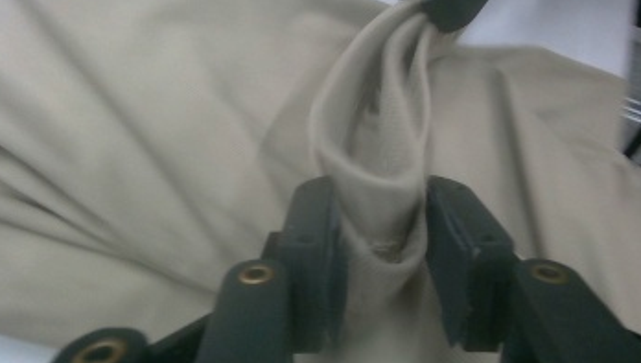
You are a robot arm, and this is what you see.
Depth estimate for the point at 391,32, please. 14.0 centimetres
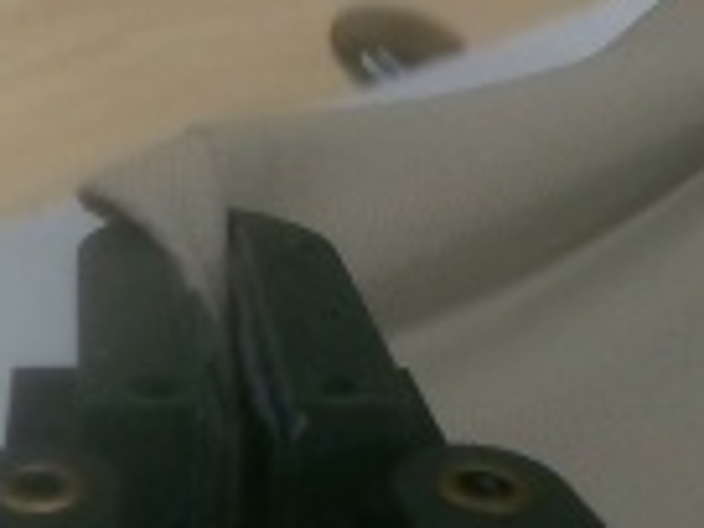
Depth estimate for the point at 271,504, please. 7.9 centimetres
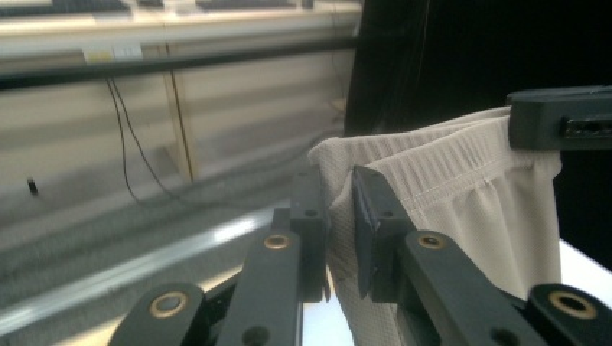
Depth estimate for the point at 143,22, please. 108.2 centimetres
